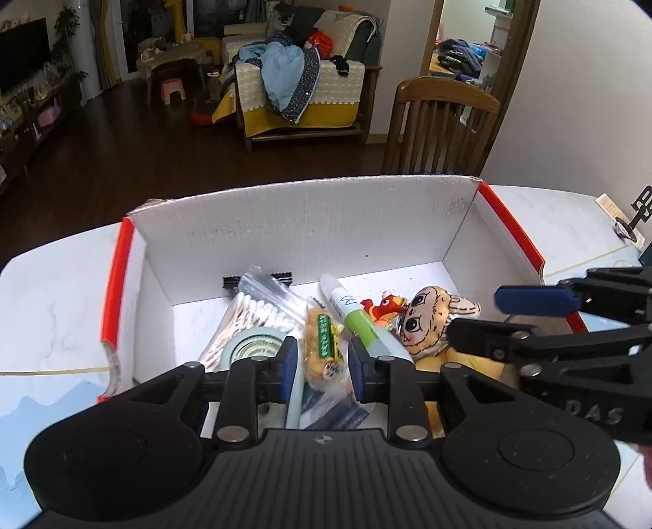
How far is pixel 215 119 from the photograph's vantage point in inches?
60.55

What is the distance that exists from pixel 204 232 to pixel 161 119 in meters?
2.62

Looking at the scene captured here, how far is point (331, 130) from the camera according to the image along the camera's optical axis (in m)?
1.75

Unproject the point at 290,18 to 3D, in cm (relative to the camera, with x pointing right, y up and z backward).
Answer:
(-29.0, 231.0, -206.6)

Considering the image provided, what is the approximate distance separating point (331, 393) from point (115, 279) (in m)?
0.14

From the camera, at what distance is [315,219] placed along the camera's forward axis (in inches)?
8.80

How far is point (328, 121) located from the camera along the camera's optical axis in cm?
163.6

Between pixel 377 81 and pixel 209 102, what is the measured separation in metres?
1.30

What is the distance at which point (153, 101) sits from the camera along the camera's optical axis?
239.0cm

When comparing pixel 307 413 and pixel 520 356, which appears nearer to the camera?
pixel 520 356

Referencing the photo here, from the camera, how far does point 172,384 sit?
0.273 ft

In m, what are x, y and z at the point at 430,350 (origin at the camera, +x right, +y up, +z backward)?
(0.068, -0.050, -0.179)

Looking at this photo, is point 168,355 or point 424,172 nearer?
point 168,355

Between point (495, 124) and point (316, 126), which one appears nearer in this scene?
point (495, 124)

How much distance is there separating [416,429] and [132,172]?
2.08 metres

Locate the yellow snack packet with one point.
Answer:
(324,346)

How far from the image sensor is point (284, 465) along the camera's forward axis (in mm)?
50

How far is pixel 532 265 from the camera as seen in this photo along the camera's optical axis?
0.606 feet
